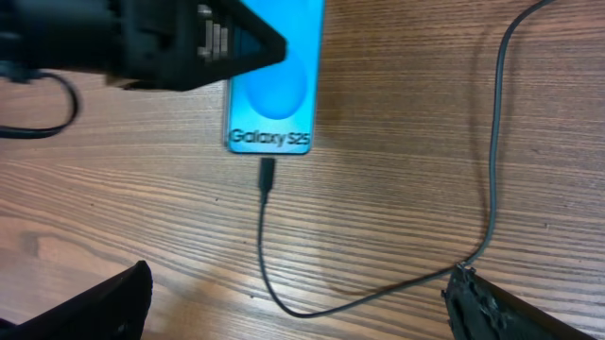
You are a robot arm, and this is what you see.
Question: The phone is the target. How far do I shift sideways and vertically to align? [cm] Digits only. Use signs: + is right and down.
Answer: [-2.0, -3.1]

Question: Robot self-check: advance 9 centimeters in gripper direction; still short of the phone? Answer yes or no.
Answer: Yes

